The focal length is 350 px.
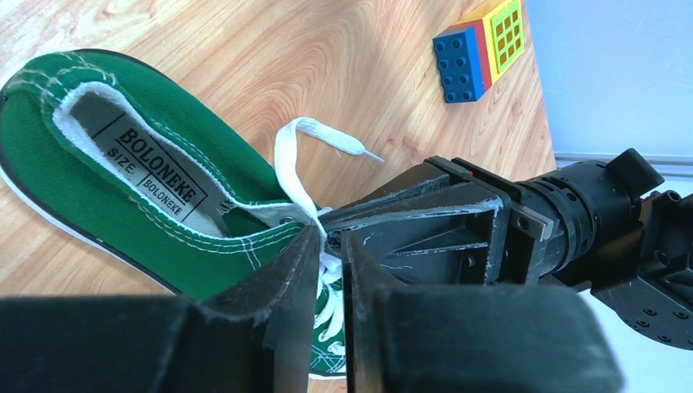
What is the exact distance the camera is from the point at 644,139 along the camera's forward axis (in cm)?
58.6

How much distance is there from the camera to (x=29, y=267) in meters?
0.14

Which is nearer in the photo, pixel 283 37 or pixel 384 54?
pixel 283 37

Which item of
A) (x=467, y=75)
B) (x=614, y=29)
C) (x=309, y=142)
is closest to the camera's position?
(x=309, y=142)

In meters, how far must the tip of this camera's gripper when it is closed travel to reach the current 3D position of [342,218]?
0.01

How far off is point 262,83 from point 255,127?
0.03 metres

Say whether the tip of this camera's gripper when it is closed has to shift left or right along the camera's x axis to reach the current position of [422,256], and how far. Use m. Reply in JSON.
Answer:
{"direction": "right", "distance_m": 0.045}

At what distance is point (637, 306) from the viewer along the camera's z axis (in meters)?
0.21

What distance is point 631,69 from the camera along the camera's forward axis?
0.51m

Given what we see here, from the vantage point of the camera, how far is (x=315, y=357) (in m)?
0.20

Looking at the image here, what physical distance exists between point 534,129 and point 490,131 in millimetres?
171

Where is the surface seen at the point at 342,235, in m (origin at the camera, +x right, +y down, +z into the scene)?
(0.000, 0.017, 0.142)

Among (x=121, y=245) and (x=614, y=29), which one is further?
(x=614, y=29)

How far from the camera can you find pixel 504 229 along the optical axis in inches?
6.46

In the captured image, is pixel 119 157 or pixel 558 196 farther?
pixel 558 196

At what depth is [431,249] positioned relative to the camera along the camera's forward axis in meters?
0.17

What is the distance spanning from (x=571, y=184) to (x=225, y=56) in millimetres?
212

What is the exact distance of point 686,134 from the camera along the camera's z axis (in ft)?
1.80

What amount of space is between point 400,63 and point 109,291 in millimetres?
252

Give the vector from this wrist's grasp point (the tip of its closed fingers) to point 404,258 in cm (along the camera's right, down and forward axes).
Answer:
(3.6, 1.3, 2.0)

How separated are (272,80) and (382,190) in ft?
0.31

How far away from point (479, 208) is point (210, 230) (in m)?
0.12

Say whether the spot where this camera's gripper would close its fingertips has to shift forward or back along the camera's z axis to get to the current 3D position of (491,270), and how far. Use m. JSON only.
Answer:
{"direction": "forward", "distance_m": 0.024}

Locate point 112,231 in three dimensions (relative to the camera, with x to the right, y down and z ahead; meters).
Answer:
(-0.081, 0.013, 0.122)

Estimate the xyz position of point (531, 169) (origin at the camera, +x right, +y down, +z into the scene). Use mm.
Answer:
(306, -41, 566)

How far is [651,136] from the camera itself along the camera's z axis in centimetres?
57.5

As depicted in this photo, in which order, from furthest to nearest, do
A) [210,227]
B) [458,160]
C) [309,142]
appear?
[309,142] → [458,160] → [210,227]
